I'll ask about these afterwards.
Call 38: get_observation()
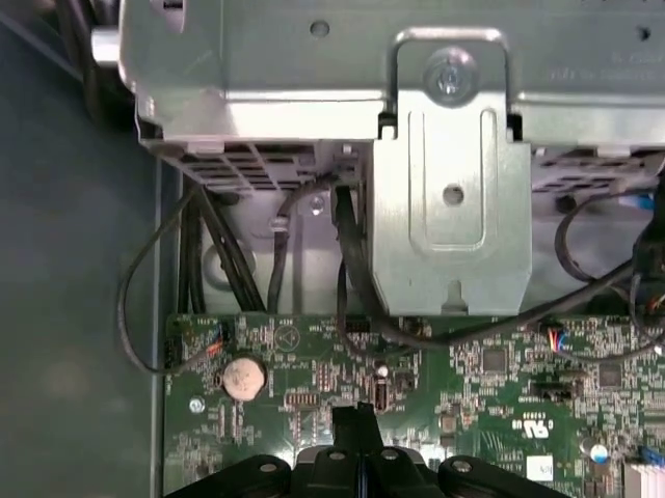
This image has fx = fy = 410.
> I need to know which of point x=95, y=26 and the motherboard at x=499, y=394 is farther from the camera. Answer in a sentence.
The motherboard at x=499, y=394, it's more distant.
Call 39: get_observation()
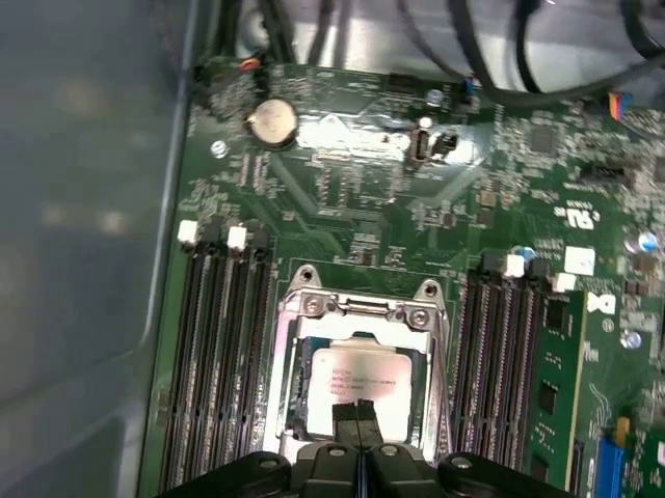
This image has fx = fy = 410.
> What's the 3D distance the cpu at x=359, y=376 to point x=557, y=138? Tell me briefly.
About 14 centimeters, straight-line.
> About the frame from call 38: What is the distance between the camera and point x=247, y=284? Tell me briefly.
Roughly 21 centimeters.
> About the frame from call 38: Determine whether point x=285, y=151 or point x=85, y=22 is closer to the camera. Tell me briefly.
Point x=85, y=22, it seems.
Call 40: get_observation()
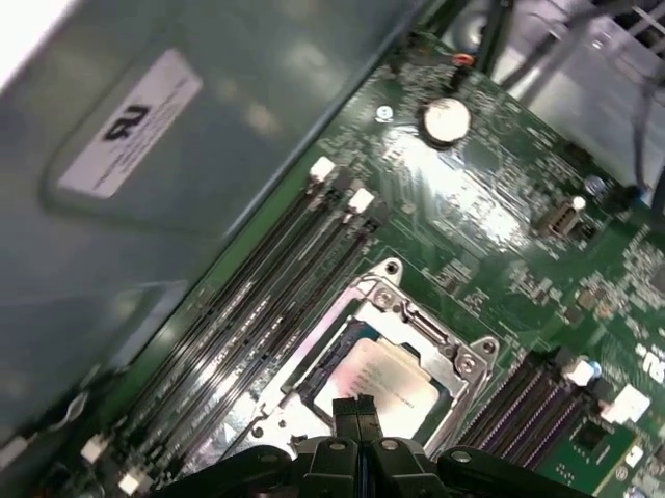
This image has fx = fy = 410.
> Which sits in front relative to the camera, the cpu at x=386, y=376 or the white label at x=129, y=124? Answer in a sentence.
It's the white label.
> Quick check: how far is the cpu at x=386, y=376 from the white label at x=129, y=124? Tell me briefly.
14 centimeters
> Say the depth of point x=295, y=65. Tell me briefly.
Roughly 12 centimeters.
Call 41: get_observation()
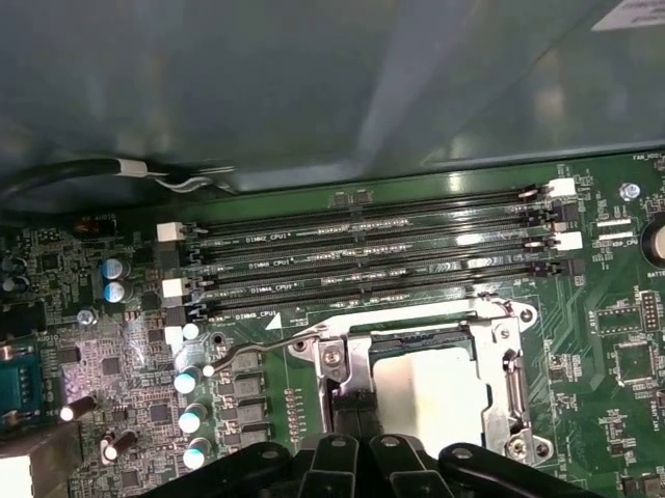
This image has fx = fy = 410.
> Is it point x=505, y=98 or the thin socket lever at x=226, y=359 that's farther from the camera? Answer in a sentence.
The thin socket lever at x=226, y=359 is further away.
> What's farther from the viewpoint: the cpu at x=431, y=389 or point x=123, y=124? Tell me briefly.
The cpu at x=431, y=389, I'd say.
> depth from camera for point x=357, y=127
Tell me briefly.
11 centimeters or so.
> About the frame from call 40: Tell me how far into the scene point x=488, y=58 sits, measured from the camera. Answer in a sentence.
It's 20 centimeters away.
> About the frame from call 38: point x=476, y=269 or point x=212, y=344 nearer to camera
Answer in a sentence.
Point x=476, y=269 is in front.
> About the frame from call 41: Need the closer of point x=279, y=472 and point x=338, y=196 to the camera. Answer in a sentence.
It looks like point x=279, y=472 is nearer.
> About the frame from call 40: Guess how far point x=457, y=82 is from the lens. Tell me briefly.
18 centimeters from the camera.
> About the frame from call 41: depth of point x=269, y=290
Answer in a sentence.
It's 16 centimeters away.
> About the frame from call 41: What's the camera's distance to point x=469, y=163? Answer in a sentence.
It's about 17 centimeters away.
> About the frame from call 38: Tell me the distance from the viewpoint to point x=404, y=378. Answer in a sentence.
The camera is 20 centimeters from point x=404, y=378.
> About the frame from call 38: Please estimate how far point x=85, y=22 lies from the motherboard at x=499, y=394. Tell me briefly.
approx 22 centimeters
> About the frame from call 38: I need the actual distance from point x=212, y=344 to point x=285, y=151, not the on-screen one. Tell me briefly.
Close to 9 centimeters.
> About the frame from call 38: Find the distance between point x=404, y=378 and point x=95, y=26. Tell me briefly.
Roughly 18 centimeters.
